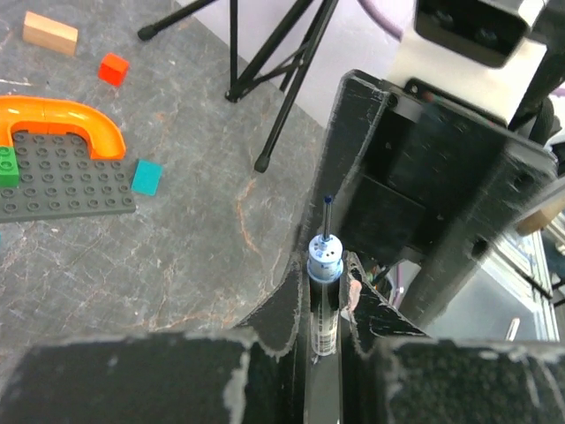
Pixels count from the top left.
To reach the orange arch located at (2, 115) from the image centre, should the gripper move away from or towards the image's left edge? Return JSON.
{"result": "towards"}
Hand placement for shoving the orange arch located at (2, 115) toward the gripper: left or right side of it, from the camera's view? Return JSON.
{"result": "left"}
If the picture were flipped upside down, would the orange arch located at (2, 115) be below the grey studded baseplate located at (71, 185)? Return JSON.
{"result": "yes"}
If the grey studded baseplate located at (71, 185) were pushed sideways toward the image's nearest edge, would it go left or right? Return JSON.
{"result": "left"}
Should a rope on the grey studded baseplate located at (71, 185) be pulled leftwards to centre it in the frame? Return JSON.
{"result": "no"}
